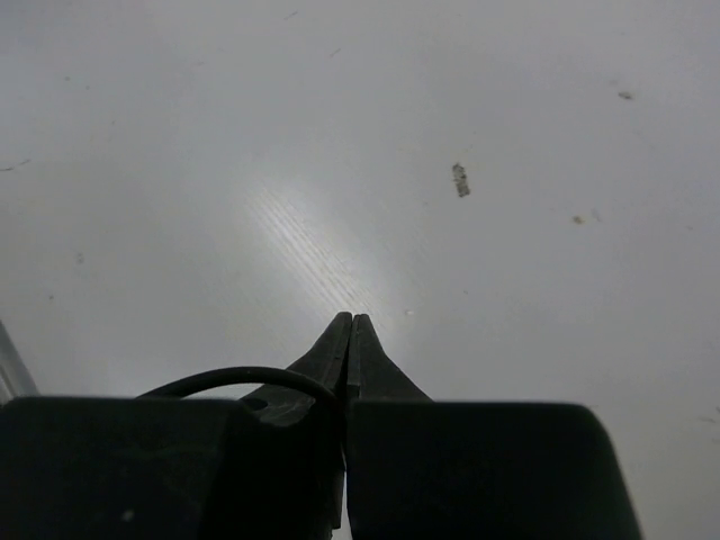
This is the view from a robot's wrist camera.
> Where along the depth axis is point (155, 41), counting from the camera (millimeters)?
Around 436 millimeters.
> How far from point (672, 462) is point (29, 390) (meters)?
0.499 meters
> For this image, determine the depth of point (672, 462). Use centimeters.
About 31.3 centimeters.
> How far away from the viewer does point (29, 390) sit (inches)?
Somewhere near 14.1 inches.
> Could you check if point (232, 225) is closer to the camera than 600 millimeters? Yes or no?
yes
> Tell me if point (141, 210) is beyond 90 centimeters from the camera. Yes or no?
no
